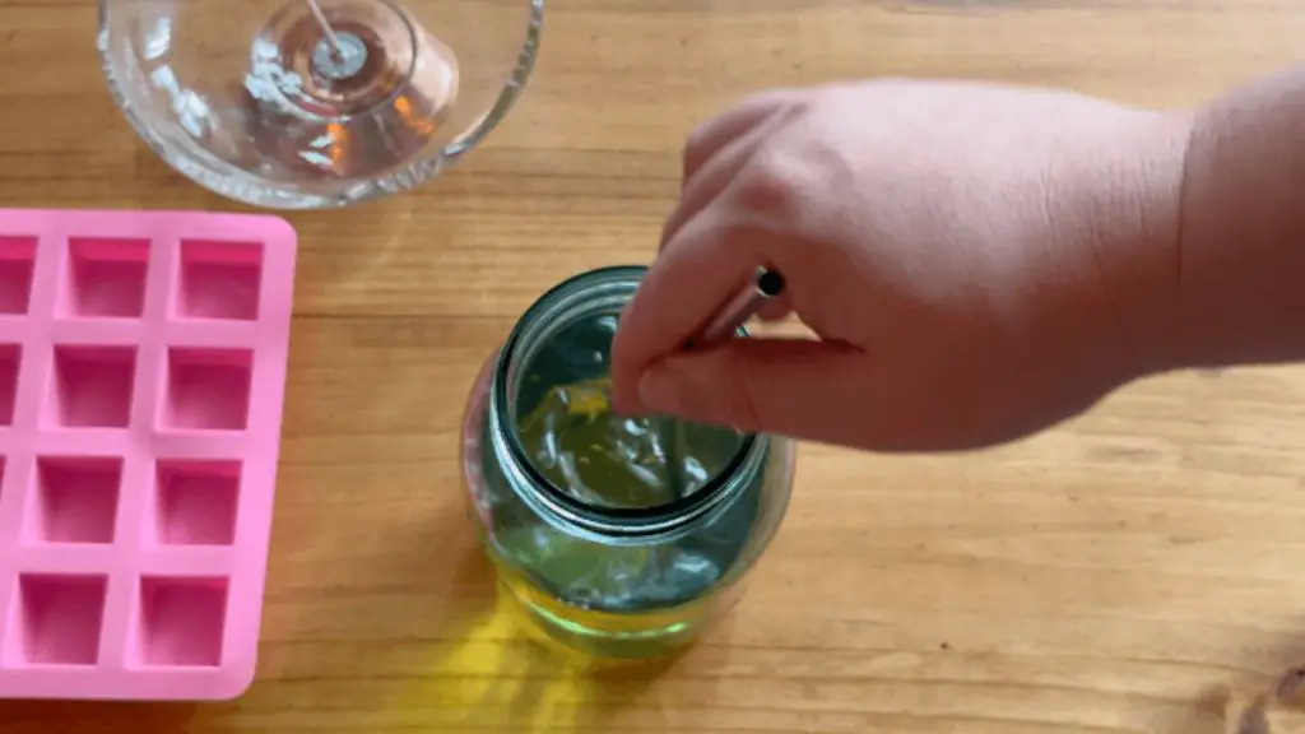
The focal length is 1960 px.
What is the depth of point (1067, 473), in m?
0.619
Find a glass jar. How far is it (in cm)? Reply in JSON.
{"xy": [618, 502], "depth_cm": 57.7}
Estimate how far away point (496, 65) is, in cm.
64.4
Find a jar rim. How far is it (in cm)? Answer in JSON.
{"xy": [555, 492], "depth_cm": 52.7}
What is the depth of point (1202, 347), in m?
0.461
